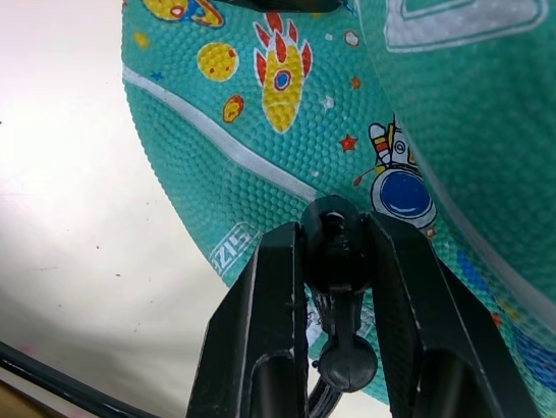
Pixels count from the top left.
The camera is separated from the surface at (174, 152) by 12.9 cm.
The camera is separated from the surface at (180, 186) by 13.1 cm.
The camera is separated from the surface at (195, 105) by 12.5 cm.
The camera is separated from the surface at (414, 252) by 7.6 cm.
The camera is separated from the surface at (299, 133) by 11.5 cm.
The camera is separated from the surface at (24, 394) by 16.6 cm.
